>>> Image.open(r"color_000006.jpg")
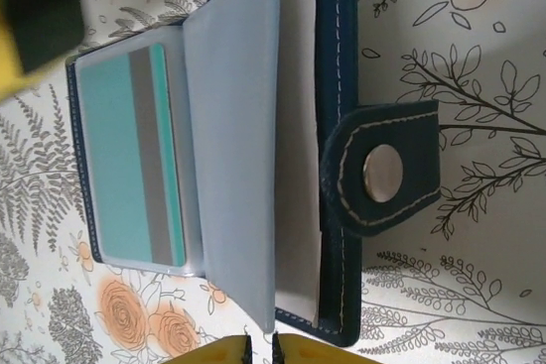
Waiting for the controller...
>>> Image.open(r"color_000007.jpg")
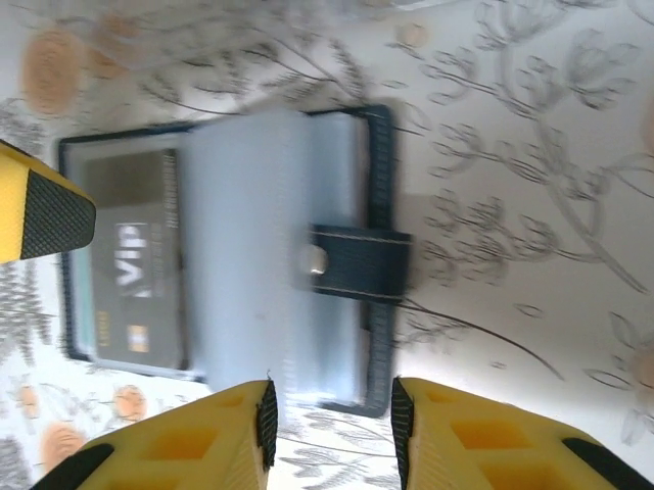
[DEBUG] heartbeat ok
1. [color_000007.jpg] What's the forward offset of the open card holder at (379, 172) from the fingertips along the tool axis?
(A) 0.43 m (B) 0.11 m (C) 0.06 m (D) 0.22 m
(C)
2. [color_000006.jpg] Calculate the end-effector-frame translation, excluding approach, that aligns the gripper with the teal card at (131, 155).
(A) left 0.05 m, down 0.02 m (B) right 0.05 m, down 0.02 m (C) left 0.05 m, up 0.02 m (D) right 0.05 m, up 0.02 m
(C)
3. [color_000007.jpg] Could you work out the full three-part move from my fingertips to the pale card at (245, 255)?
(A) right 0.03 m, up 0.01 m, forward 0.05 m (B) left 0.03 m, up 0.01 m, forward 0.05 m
(B)
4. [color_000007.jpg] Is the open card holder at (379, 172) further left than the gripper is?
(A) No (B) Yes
(A)
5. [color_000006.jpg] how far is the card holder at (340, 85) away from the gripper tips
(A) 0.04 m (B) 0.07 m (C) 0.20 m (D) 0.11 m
(B)
